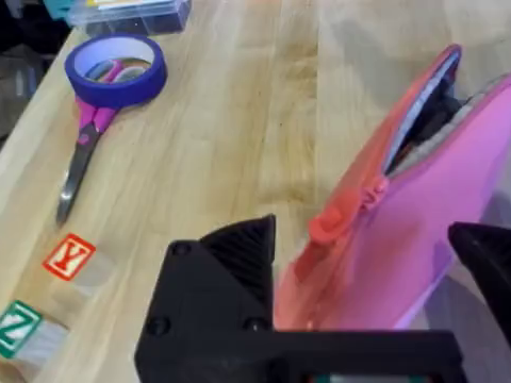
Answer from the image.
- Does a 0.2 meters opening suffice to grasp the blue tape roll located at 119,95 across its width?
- yes
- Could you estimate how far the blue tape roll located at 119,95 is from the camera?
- roughly 381 millimeters
